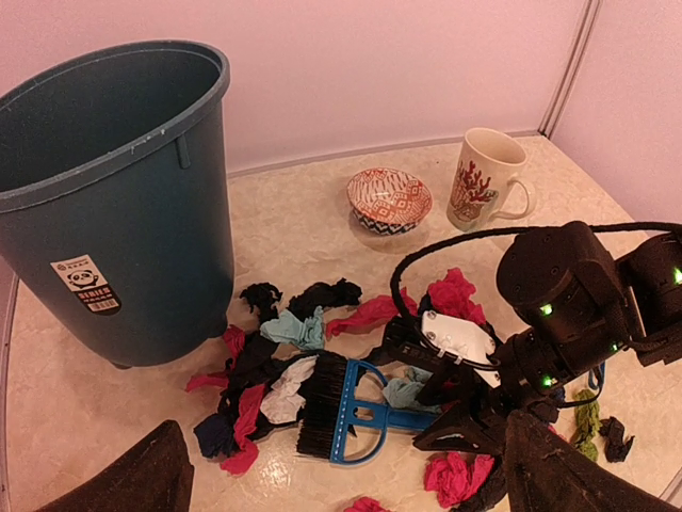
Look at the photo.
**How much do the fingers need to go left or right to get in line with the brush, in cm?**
1.1 left

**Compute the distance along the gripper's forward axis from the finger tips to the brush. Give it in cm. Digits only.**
17.7

